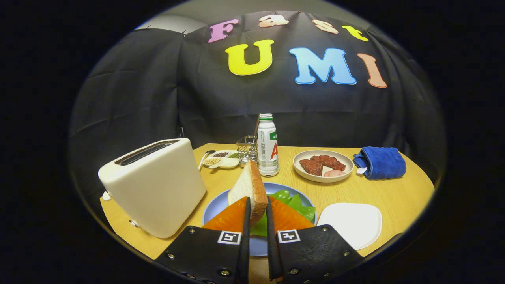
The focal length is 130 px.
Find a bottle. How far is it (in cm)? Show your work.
Location: (267, 146)
Edge pixels: (257, 145), (277, 144)
Span in the image = √((277 - 257)² + (145 - 144)²) = 20 px
Physical span ≈ 5.7 cm
Distance from the camera = focal length · physical span / span in the image = 130 · 5.7 / 20 = 37.0 cm
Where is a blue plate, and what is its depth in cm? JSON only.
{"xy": [215, 209], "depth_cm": 21.3}
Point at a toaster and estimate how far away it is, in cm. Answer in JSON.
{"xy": [158, 185], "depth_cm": 14.3}
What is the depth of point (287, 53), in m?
0.544
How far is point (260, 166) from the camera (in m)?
0.395
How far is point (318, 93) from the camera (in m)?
0.583
